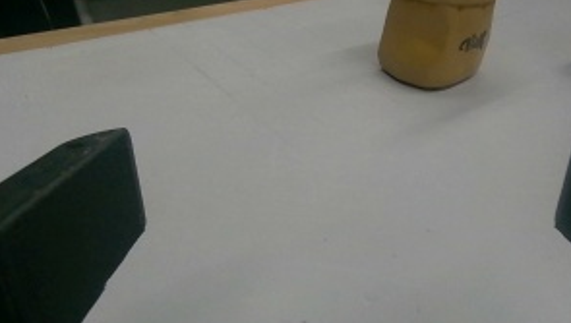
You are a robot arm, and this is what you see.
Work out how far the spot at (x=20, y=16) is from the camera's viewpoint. 1428 millimetres.
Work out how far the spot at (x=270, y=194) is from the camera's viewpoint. 209 millimetres.
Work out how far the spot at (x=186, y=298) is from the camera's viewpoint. 161 millimetres.
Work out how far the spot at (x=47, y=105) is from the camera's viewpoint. 284 millimetres.
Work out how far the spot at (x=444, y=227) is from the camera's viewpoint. 187 millimetres.
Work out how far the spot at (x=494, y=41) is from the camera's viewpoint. 374 millimetres.
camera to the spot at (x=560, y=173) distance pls 217 millimetres.
